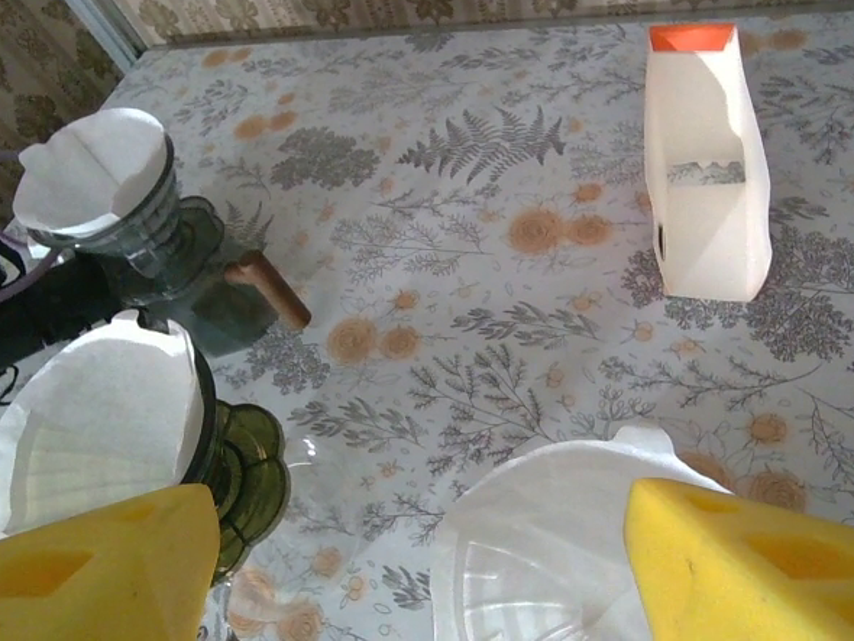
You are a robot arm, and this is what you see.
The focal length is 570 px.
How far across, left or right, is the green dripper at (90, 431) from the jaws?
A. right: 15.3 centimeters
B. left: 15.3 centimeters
B. left: 15.3 centimeters
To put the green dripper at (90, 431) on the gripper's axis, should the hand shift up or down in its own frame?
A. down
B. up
A. down
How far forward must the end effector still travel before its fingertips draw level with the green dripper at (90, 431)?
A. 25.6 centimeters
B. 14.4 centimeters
B. 14.4 centimeters
